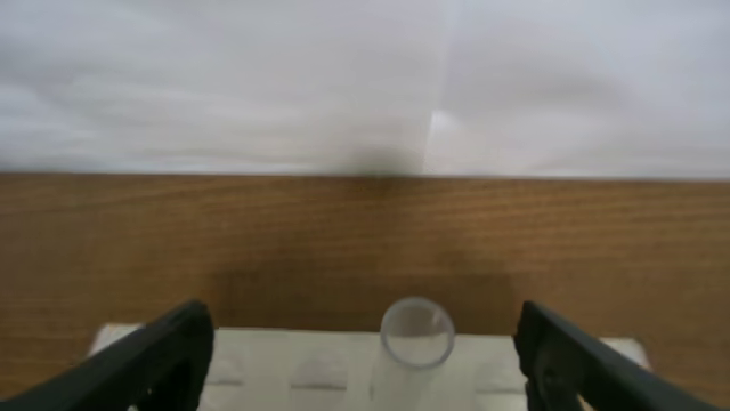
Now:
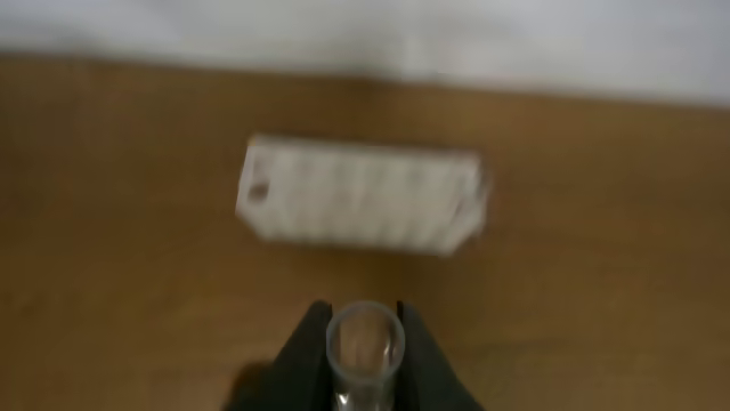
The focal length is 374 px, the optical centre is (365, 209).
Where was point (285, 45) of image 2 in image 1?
[244, 149]
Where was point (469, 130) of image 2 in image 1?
[537, 259]
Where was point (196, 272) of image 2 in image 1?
out of view
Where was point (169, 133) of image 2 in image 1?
[48, 290]
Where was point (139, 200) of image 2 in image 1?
out of view
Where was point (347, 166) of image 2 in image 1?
[330, 379]
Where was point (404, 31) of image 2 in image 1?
[419, 116]
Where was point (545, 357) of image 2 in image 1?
out of view
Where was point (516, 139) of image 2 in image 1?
[617, 269]
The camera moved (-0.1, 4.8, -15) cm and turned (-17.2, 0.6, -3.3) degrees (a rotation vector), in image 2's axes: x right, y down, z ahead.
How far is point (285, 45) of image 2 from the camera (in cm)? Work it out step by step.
In image 1: (244, 149)
Lens distortion: small
Without the rotation = (244, 149) rotated by (17.2, -0.6, 3.3) degrees = (234, 15)
Parallax in x = 234 - 285 = -51 px
Pixels from centre = 234 - 365 = -131 px
Depth = (focal length × move right - pixels from centre × move ahead) / parallax = (374 × (-0.1) - (-131) × (-15)) / (-51) = (-37.4 - 1965) / (-51) = -2002.4 / (-51) = 39.3 cm
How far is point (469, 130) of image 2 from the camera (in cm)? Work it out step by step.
In image 1: (537, 259)
Lens distortion: small
Without the rotation = (537, 259) rotated by (17.2, -0.6, 3.3) degrees = (533, 156)
Parallax in x = 533 - 469 = 64 px
Pixels from centre = 533 - 365 = 168 px
Depth = (focal length × move right - pixels from centre × move ahead) / parallax = (374 × (-0.1) - 168 × (-15)) / 64 = (-37.4 - (-2520)) / 64 = 2482.6 / 64 = 38.8 cm
